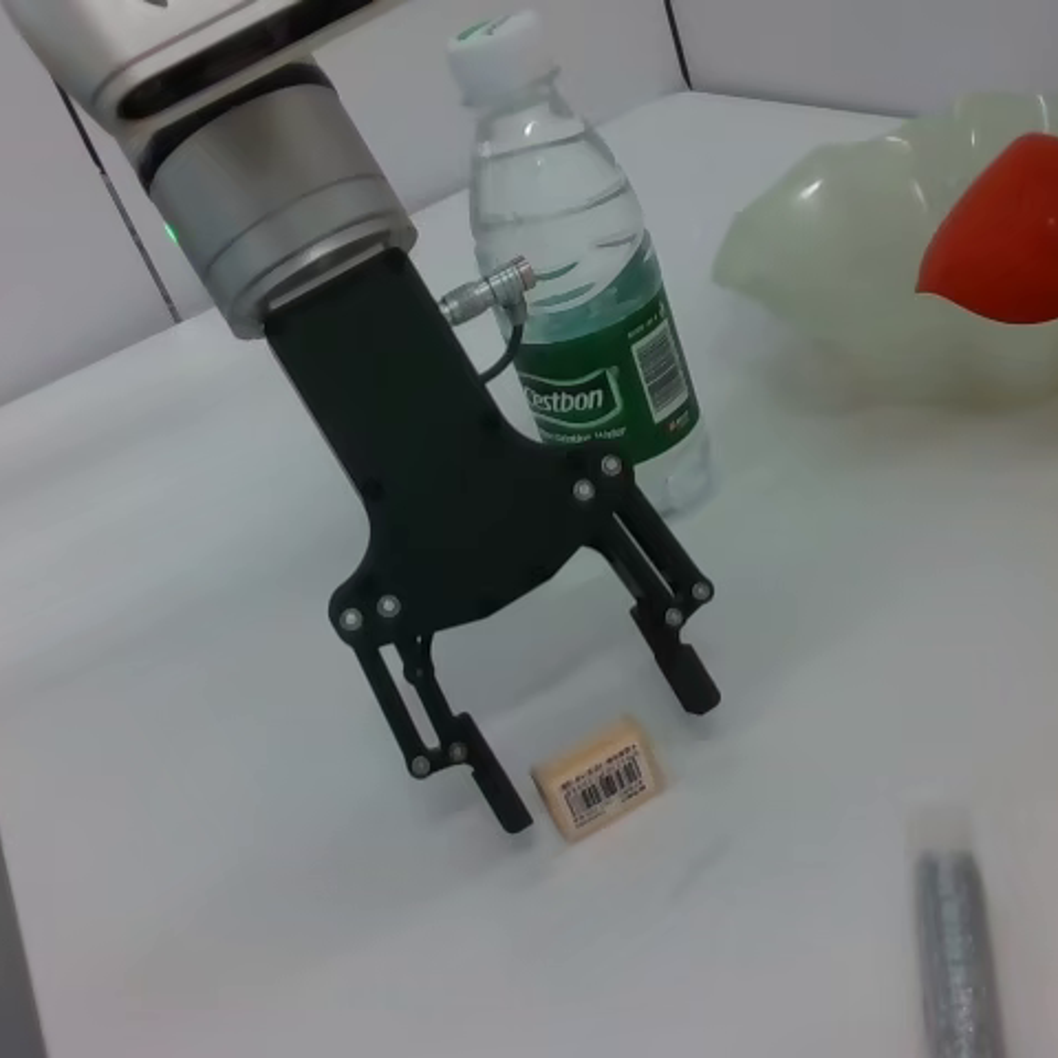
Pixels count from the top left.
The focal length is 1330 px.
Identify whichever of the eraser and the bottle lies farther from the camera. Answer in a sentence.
Of the eraser and the bottle, the one farther from the camera is the bottle.
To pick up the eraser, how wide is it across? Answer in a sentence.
The real-world width of the eraser is close to 3.2 cm.
